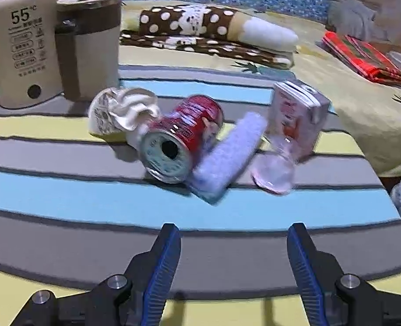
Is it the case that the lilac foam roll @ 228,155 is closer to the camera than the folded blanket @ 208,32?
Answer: Yes.
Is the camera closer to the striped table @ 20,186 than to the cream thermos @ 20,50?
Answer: Yes.
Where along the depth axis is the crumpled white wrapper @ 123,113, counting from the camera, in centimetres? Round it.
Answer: ~23 cm.
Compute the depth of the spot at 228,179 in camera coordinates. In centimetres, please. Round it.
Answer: ~23 cm.
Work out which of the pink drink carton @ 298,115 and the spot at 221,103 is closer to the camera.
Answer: The pink drink carton @ 298,115.
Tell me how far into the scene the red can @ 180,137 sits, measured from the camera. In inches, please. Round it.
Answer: ~8 in.
